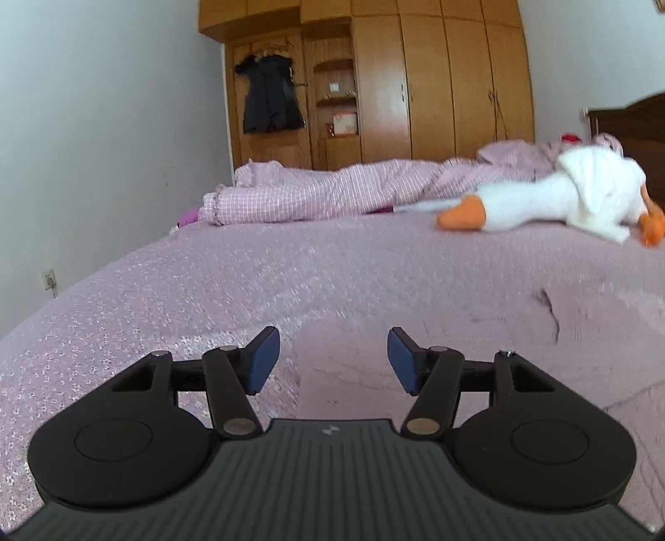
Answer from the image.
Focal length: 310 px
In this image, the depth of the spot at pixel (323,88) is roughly 290 cm.
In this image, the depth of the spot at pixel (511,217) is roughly 67 cm.
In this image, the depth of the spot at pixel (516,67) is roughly 208 cm.
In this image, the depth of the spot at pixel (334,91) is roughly 289 cm.
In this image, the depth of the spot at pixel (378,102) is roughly 241 cm.
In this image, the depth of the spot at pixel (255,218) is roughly 87 cm.
